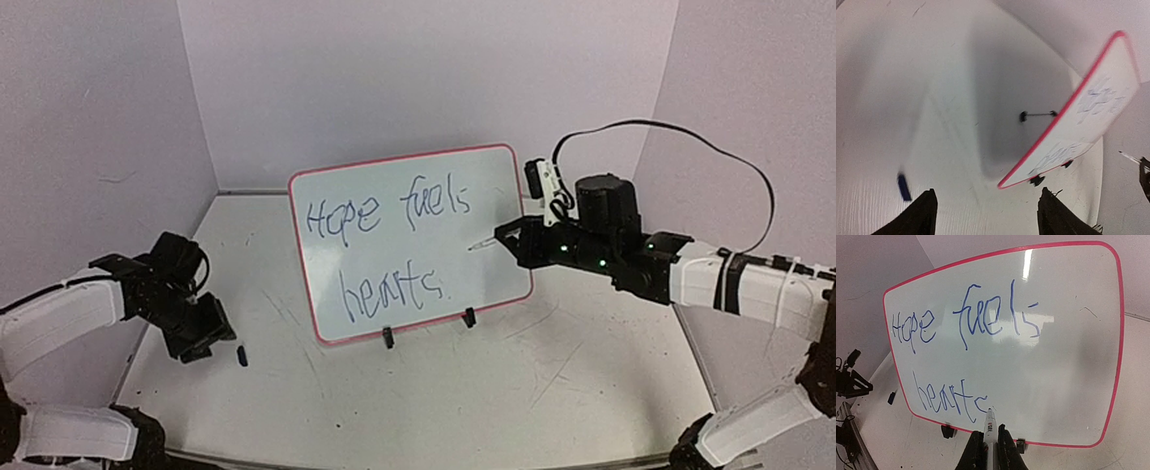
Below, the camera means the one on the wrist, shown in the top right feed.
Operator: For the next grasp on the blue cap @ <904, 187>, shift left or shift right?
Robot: Left!
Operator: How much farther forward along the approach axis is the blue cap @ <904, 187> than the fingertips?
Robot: 0.082 m forward.
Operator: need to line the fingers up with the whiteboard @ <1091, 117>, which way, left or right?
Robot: Right, judging by the image.
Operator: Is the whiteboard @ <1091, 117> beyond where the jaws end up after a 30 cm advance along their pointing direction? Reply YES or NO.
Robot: NO
